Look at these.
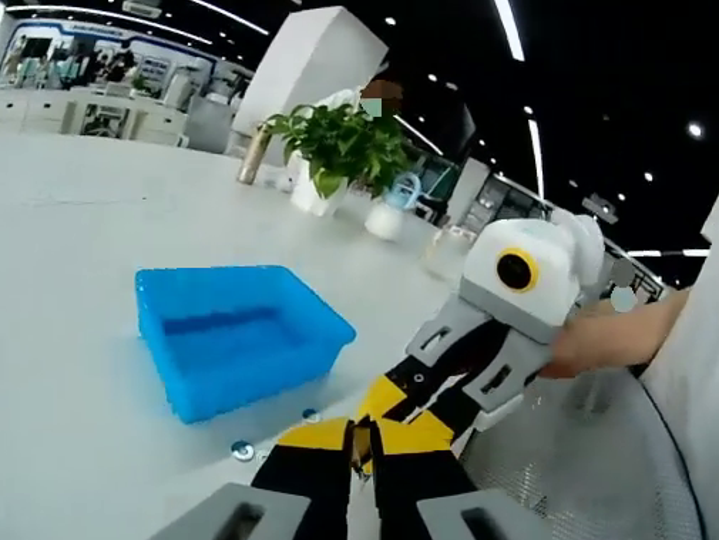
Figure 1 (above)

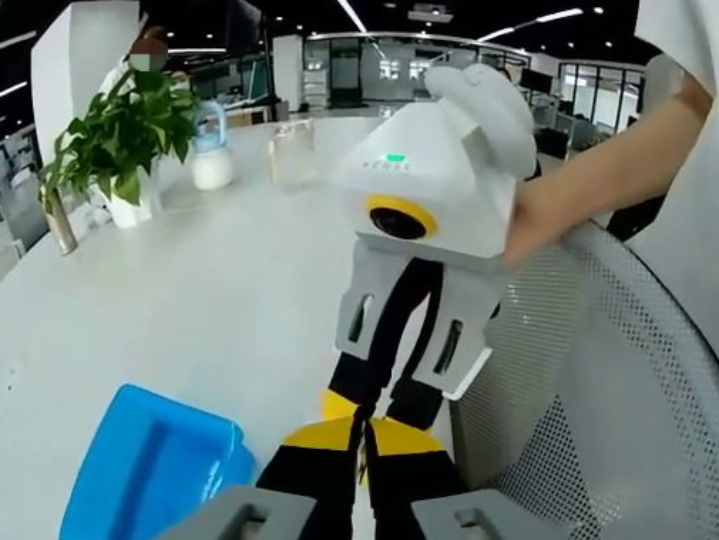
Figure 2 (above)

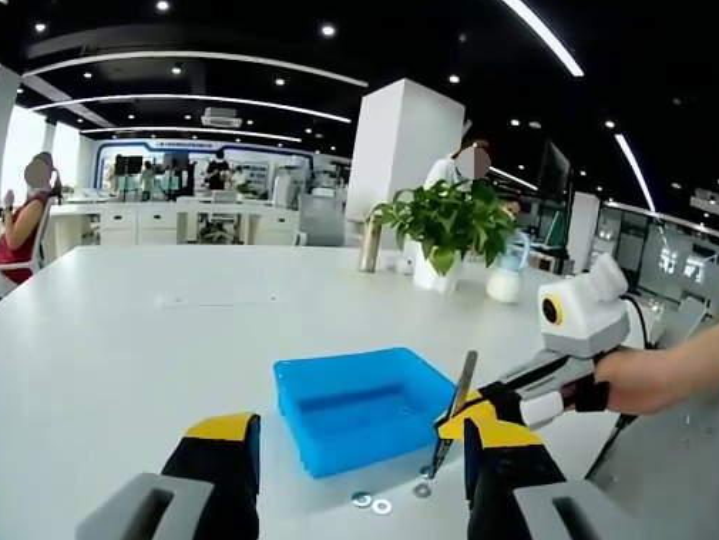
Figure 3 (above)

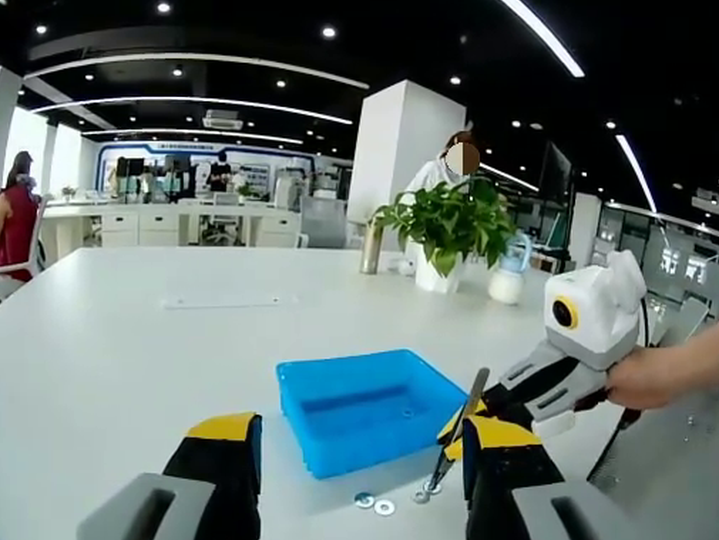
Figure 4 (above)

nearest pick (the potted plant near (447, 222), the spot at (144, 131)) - the potted plant near (447, 222)
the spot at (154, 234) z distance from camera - 212.5 cm
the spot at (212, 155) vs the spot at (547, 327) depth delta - 438.3 cm
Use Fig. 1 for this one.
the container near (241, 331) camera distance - 27.4 cm
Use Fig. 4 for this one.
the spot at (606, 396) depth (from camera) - 16.4 cm
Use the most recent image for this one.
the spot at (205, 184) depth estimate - 444.6 cm
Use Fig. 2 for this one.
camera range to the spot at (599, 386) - 13.8 cm
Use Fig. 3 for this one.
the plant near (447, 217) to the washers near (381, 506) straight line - 64.1 cm
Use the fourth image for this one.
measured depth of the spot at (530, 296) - 92.2 cm
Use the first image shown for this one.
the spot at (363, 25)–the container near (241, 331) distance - 369.4 cm
